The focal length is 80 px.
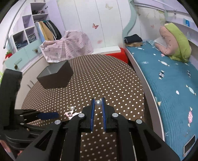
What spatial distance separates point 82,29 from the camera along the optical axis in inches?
50.88

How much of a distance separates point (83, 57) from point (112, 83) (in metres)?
0.311

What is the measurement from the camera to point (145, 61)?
2.534 ft

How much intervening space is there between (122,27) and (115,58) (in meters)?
1.360

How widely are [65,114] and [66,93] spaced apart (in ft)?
0.282

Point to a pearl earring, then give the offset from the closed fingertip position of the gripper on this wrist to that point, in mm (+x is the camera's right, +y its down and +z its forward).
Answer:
(98, 102), offset (0, 0, 8)

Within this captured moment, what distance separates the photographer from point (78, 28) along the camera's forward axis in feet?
4.160

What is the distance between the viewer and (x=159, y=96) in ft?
1.388

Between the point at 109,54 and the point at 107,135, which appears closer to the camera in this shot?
the point at 107,135

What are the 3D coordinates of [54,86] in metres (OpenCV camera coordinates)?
(-0.179, 0.018, 0.285)

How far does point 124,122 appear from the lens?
62 mm

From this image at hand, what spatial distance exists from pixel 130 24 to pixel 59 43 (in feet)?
4.390

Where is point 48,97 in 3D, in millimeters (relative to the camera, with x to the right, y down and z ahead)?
(-197, 59, 256)

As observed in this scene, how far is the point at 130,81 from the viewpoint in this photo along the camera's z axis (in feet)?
0.724

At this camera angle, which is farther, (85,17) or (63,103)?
(85,17)

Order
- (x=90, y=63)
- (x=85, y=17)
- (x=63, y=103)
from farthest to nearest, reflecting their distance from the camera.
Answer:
(x=85, y=17) > (x=90, y=63) > (x=63, y=103)

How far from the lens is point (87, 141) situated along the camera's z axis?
12.4cm

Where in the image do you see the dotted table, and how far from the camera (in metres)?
[111,76], 0.258 metres

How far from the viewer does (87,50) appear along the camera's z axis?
1312 mm
